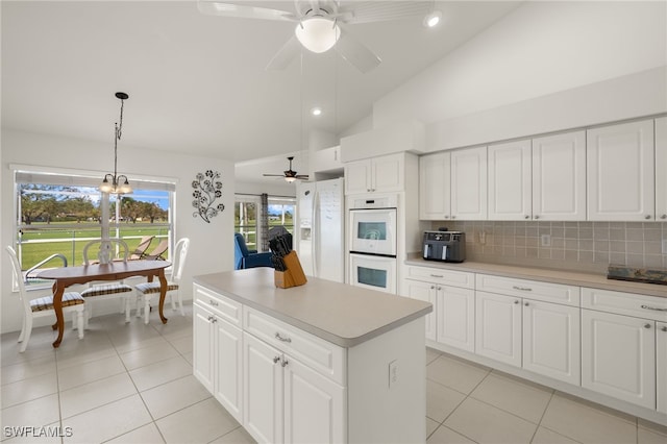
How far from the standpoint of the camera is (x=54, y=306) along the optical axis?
3.04 metres

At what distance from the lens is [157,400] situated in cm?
217

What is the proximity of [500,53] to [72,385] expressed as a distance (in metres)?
5.01

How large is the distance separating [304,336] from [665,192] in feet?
8.56

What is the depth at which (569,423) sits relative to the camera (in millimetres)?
1922

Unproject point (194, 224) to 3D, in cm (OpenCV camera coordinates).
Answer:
(-246, 5, 504)

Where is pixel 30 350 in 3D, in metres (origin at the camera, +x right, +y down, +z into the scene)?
(-3.16, 1.34, 2.97)

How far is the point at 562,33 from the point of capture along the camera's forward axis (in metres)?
2.56

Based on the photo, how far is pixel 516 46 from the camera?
9.29 feet

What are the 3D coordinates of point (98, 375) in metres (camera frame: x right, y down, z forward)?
(-2.08, 1.36, 2.52)

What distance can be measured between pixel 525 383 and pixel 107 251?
17.3 feet

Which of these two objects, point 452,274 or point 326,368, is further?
point 452,274

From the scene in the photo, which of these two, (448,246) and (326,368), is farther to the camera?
(448,246)

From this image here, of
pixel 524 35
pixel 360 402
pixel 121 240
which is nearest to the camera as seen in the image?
pixel 360 402

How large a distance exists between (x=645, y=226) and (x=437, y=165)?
1.72 meters

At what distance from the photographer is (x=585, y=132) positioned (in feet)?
7.41

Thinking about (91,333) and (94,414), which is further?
(91,333)

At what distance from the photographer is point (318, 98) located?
3.83 metres

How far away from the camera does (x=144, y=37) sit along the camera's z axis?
240 centimetres

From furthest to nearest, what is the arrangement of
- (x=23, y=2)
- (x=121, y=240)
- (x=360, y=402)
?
(x=121, y=240), (x=23, y=2), (x=360, y=402)

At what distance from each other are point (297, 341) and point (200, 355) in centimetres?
125

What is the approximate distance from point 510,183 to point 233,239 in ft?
15.9

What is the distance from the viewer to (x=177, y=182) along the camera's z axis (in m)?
4.84
